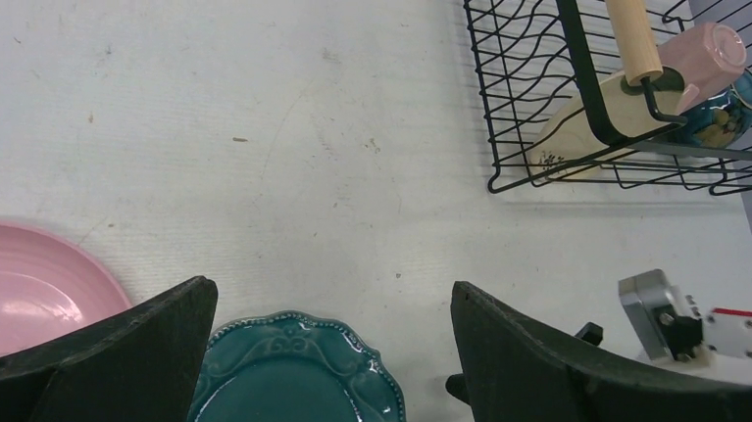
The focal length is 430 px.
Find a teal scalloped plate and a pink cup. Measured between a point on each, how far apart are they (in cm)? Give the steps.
Teal scalloped plate: at (297, 408), depth ≈ 33.0 cm
Pink cup: at (704, 53), depth ≈ 41.6 cm
Offset in the image plane ≈ 50.5 cm
Depth offset = 41.6 − 33.0 = 8.6 cm
Distance = √(offset in the image plane² + depth offset²) = √(50.5² + 8.6²) = 51.2 cm
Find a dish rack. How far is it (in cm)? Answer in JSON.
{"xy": [526, 38], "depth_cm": 50.5}
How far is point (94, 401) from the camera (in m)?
0.079
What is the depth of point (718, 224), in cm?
57.3
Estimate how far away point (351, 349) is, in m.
0.338
